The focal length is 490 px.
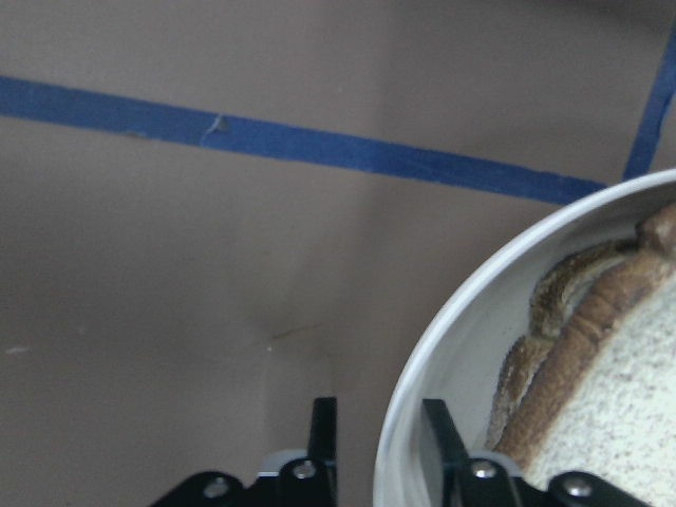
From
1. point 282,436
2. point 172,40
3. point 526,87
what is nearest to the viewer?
point 172,40

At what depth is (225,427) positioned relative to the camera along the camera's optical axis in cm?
16.8

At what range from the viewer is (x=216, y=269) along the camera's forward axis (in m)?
0.150

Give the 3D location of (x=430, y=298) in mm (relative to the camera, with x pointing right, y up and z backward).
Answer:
(31, -15, -167)

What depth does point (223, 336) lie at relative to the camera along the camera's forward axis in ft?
0.515

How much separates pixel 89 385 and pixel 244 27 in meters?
0.117

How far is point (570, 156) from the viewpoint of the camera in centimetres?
16.1

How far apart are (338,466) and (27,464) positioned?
4.10 inches

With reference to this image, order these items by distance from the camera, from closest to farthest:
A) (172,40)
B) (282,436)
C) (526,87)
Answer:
(172,40) < (526,87) < (282,436)

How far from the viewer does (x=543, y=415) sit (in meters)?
0.152

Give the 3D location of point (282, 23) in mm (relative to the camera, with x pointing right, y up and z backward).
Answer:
(-16, 62, -132)

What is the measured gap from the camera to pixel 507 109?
151 millimetres

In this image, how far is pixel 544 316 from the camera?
0.530ft

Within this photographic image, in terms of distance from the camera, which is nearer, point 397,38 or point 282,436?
point 397,38

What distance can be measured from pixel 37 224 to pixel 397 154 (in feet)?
0.344

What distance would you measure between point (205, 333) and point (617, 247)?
0.134m

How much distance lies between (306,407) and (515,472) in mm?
76

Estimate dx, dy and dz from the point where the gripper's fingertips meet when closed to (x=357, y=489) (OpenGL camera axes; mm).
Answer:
(-6, -32, -28)

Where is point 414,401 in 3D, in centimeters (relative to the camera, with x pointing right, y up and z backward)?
(2.4, -4.8, -15.9)

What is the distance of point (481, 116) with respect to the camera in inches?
5.93

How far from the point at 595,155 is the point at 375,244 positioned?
79 mm

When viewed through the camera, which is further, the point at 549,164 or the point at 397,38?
the point at 549,164

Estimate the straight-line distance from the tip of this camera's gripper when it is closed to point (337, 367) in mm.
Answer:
25

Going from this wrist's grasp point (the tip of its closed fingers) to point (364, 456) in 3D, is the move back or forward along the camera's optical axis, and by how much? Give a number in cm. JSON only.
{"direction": "forward", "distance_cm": 2.3}

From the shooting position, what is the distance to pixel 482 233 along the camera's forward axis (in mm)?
163

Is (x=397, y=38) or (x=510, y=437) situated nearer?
(x=397, y=38)

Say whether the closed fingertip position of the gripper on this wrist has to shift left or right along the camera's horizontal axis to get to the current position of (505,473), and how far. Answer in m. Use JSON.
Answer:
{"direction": "right", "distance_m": 0.025}
